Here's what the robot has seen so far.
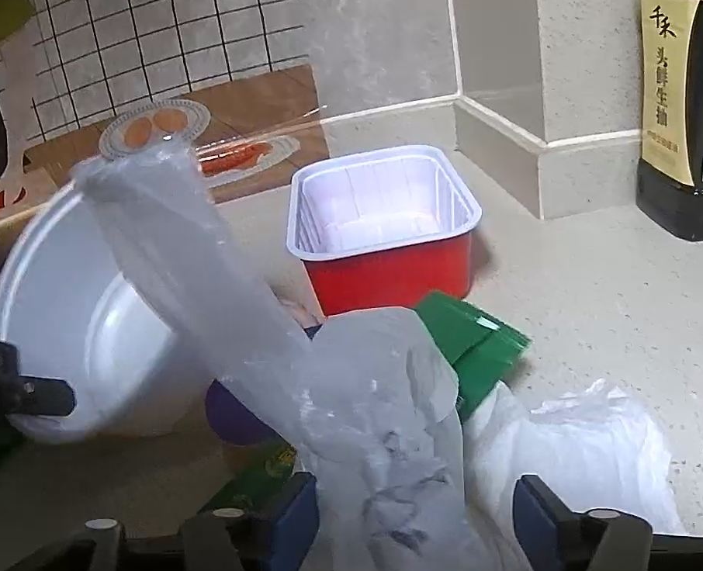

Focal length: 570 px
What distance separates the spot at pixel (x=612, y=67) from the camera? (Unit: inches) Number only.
15.4

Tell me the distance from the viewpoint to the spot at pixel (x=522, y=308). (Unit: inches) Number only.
13.3

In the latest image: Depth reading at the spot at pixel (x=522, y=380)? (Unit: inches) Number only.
11.2

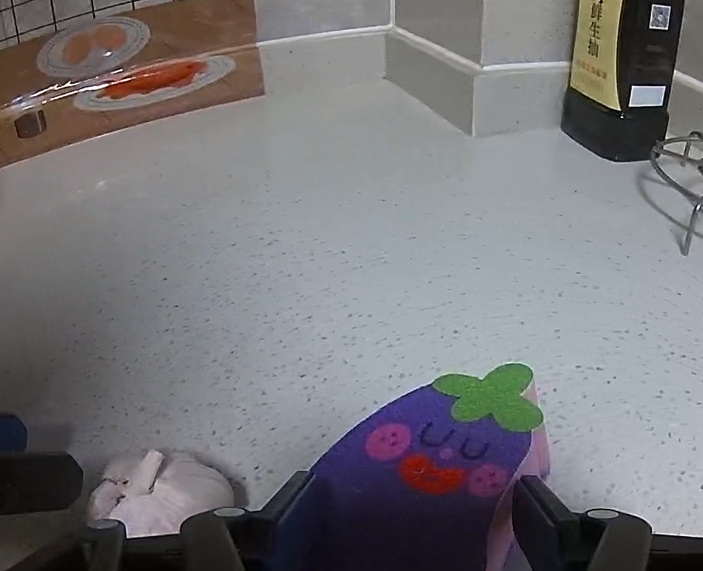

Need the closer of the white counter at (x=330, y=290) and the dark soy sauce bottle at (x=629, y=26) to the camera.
white counter

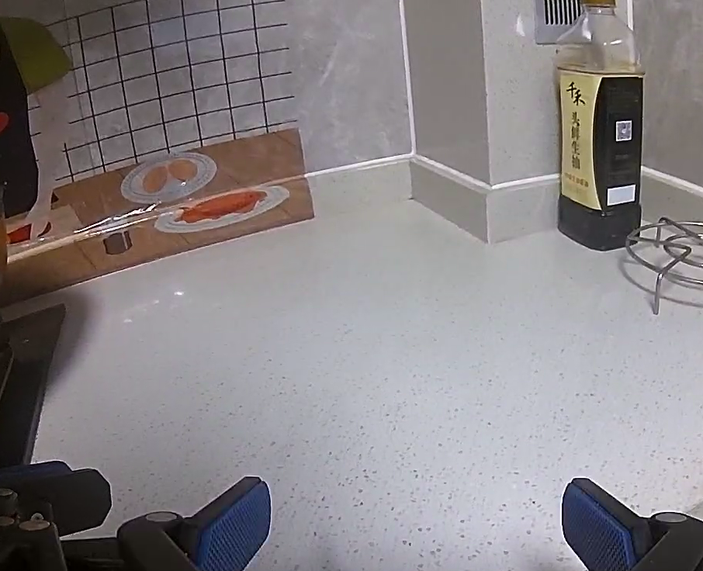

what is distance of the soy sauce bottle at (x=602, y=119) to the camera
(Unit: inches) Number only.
19.4

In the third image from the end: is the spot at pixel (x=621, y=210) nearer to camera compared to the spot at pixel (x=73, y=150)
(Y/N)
Y.

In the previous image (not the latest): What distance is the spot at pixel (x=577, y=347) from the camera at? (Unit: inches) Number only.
10.0

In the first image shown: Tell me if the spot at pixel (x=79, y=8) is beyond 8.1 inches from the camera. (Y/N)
Y.

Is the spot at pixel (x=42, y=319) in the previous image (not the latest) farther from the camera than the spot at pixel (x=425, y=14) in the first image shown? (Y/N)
N.

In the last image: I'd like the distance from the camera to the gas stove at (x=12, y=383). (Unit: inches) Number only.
17.8

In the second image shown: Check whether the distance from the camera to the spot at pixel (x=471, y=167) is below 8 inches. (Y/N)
N.

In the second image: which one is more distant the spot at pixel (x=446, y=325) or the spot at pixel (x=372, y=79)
spot at pixel (x=372, y=79)

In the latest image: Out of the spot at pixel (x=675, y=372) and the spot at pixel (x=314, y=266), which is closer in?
spot at pixel (x=675, y=372)

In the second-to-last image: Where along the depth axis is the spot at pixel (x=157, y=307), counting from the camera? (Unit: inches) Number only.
12.0

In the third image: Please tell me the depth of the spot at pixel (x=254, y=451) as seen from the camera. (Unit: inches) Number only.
13.6

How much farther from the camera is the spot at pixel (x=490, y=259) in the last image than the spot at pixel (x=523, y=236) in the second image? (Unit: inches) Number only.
8.8

